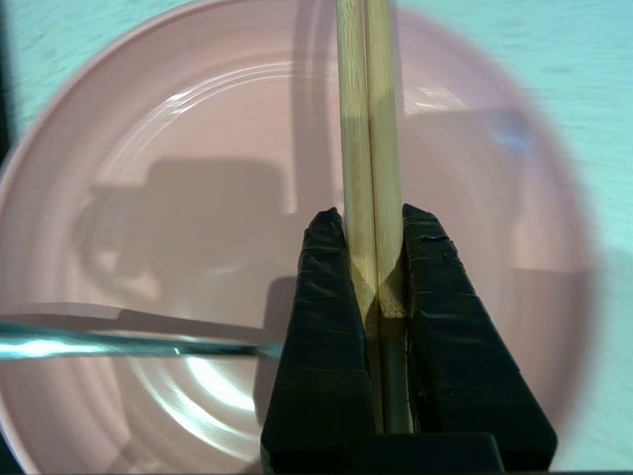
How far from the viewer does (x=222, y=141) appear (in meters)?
0.167

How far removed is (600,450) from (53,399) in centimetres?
19.4

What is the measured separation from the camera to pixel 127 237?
16.2cm

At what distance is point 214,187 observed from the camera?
0.166 m

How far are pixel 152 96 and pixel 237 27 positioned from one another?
0.130 ft

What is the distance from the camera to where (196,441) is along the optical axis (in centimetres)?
15.5

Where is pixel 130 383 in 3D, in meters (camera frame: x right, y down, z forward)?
(-0.065, 0.051, 0.156)

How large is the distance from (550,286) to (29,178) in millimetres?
187

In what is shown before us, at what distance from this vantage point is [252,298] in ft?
0.530

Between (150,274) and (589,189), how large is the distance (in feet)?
0.569

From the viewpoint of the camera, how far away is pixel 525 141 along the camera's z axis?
0.168 metres

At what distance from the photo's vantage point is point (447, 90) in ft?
0.564

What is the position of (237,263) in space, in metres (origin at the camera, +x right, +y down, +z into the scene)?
(-0.029, 0.009, 0.163)

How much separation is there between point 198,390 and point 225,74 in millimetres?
115

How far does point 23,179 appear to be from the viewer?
0.150m

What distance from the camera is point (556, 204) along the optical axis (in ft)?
0.538

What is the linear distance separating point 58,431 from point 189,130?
0.363 feet

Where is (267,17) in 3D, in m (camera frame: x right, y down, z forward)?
(-0.017, -0.078, 0.160)
